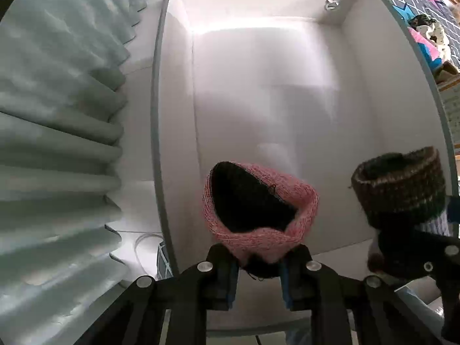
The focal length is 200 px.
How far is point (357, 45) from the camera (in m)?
0.18
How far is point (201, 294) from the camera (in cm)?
6.7
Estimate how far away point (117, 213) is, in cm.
68.9
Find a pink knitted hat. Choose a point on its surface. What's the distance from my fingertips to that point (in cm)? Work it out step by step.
Where the fingertips would meet: pixel (256, 229), depth ≈ 13.1 cm
Pink knitted hat: pixel (261, 211), depth ≈ 9.0 cm
Ahead = object depth - fingertip depth = 9.0 - 13.1 = -4.1 cm
Right of the fingertips ≈ 0.2 cm
Down from the fingertips ≈ -1.9 cm
Straight-line distance = √(ahead² + right² + down²) = √((-4.1)² + 0.2² + (-1.9)²) = 4.5 cm
